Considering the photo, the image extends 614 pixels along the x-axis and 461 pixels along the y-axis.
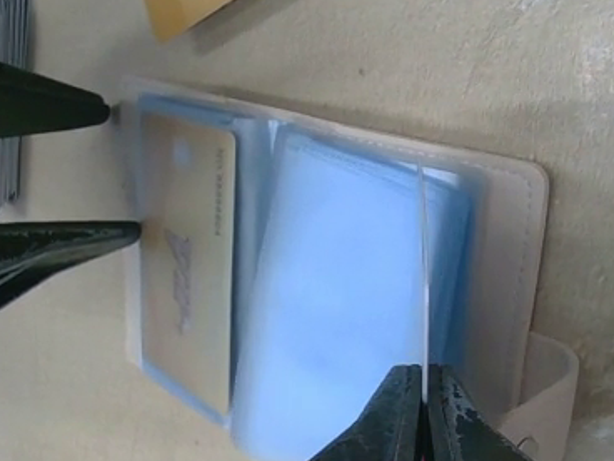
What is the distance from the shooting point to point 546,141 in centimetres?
15.6

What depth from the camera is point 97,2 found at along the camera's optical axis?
10.30 inches

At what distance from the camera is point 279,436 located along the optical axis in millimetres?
205

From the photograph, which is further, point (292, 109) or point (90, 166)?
point (90, 166)

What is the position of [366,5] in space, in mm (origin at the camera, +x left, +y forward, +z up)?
(-15, 184, 56)

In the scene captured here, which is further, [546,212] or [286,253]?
[286,253]

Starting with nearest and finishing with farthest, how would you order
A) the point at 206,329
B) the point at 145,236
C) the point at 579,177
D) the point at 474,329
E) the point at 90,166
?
the point at 579,177, the point at 474,329, the point at 206,329, the point at 145,236, the point at 90,166

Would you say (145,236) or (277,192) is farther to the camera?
(145,236)

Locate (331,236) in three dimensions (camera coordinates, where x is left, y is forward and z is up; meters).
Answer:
(-0.007, 0.180, -0.002)

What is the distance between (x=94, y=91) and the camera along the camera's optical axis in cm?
27.2

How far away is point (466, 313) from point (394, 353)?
0.021 metres

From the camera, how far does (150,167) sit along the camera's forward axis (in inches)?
9.57

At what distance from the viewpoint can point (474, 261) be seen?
0.173m

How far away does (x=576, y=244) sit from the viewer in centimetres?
15.5

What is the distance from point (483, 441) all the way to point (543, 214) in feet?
0.258

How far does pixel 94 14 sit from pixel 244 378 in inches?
5.43

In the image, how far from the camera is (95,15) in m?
0.264

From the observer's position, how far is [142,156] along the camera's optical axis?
0.247 metres

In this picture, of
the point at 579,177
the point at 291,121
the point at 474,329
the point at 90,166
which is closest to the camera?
the point at 579,177

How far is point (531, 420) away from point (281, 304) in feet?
0.237

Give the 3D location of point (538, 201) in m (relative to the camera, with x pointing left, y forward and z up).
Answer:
(-0.053, 0.159, 0.007)

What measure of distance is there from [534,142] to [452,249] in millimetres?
31

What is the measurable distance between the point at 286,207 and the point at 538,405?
7.9 cm
